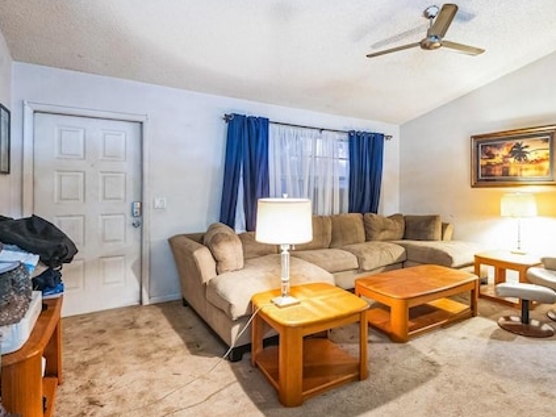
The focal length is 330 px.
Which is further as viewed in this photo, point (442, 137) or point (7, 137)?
point (442, 137)

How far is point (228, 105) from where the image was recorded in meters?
3.98

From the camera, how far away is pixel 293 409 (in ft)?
6.28

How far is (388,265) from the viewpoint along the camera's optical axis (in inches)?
157

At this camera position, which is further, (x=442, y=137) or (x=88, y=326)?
(x=442, y=137)

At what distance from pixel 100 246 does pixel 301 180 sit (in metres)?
2.29

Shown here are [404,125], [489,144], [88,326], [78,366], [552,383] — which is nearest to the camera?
[552,383]

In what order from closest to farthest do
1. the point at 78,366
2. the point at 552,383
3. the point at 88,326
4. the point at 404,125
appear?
the point at 552,383 < the point at 78,366 < the point at 88,326 < the point at 404,125

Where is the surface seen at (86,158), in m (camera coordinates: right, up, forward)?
(-1.79, 0.50, 3.55)

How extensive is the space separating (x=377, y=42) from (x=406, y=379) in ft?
9.05

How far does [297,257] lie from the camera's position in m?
3.75

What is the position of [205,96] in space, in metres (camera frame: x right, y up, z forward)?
(-0.77, 1.27, 3.87)

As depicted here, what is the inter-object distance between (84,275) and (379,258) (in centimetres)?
304

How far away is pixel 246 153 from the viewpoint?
394 centimetres

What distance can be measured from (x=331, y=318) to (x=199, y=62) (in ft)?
8.41

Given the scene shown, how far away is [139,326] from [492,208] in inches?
162

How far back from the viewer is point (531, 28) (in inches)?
108

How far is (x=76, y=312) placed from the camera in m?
3.59

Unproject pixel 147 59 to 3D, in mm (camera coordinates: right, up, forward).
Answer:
(-1135, 1353, 3168)

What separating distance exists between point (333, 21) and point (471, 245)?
321 cm

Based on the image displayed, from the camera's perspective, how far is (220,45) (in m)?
2.92

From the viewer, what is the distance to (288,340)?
1.93 m
